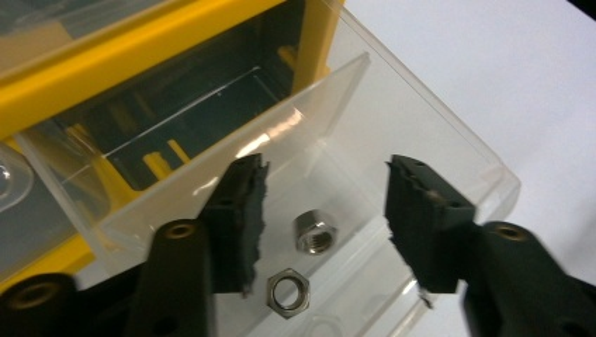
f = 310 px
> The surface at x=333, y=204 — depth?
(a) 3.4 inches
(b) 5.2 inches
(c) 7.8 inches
c
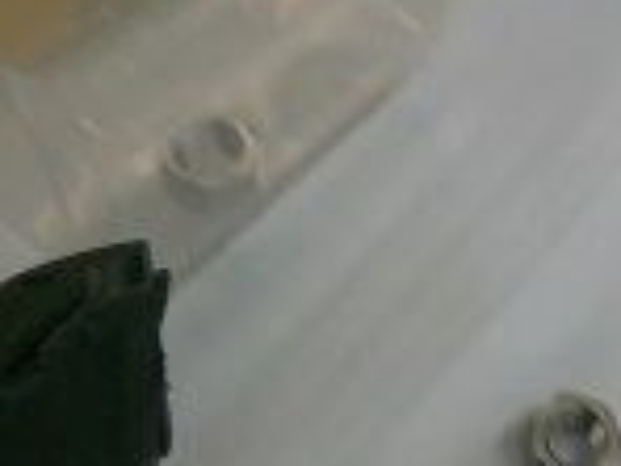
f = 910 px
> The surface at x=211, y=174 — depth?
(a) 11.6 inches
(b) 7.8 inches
b
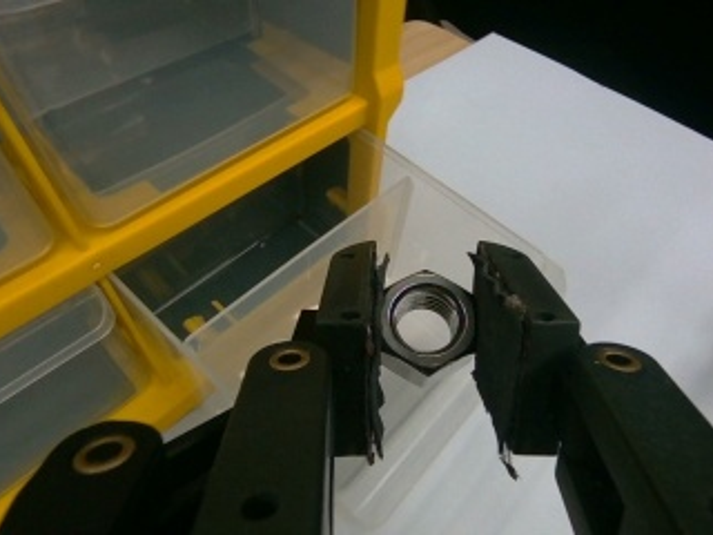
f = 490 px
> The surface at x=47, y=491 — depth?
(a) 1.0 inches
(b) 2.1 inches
b
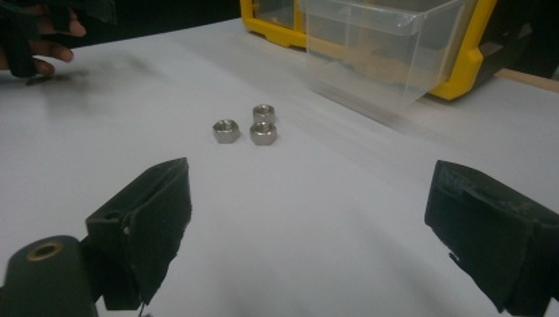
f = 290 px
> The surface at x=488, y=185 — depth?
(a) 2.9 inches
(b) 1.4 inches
a
